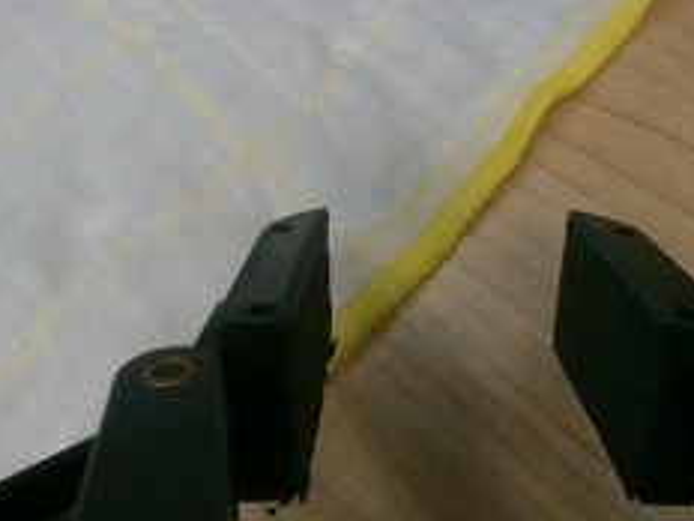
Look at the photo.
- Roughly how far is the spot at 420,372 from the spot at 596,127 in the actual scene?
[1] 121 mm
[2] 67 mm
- [2]
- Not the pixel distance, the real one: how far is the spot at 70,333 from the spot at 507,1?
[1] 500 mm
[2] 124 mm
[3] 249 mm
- [2]
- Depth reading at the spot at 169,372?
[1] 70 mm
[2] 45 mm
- [1]
